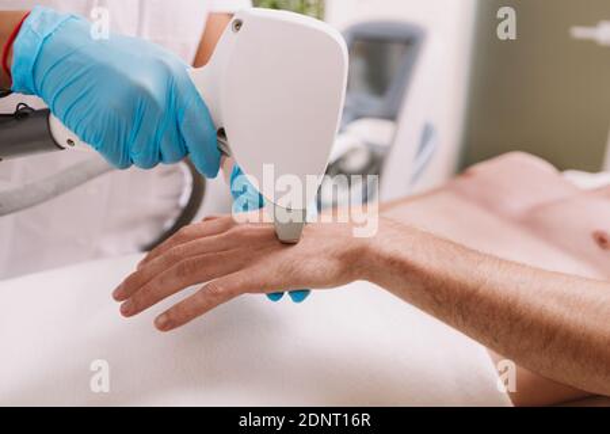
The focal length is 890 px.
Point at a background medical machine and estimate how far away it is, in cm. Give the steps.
Location: (372, 106)
Opposite edges: (344, 205), (393, 21)
Apparent span = √((393 − 344)² + (205 − 21)²) = 190 px
True span ≈ 37.8 cm
Distance = focal length × true span / apparent span = 890 × 37.8 / 190 = 177.1 cm
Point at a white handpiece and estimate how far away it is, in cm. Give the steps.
Location: (278, 103)
Opposite edges: (270, 11), (292, 242)
Apparent span = √((292 − 270)² + (242 − 11)²) = 232 px
True span ≈ 18.0 cm
Distance = focal length × true span / apparent span = 890 × 18.0 / 232 = 69.1 cm
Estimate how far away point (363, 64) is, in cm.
188.4
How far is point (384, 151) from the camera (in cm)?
165.8
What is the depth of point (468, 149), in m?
2.37
